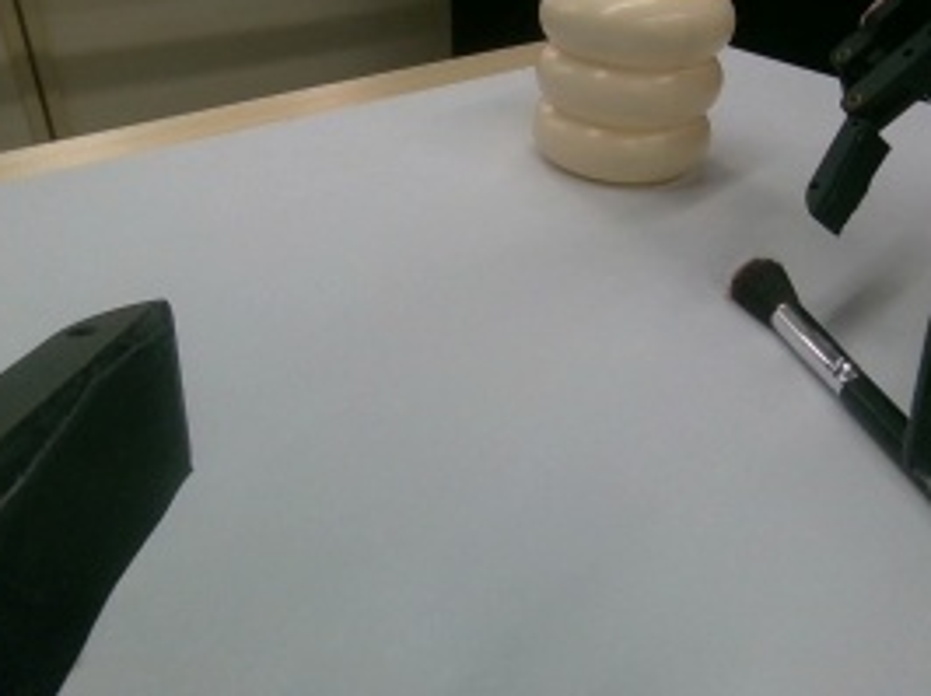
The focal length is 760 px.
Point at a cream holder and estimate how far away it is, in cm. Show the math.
Position in the image: (642, 29)
Edge pixels: (536, 70), (722, 81)
Size in the image = √((722 − 536)² + (81 − 70)²) = 186 px
True size ≈ 9.9 cm
Distance from the camera = focal length × true size ÷ size in the image = 760 × 9.9 ÷ 186 = 40.5 cm
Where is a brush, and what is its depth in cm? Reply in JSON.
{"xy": [764, 295], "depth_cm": 31.1}
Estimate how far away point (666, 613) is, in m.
0.198
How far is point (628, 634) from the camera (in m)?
0.194
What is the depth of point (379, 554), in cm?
21.1
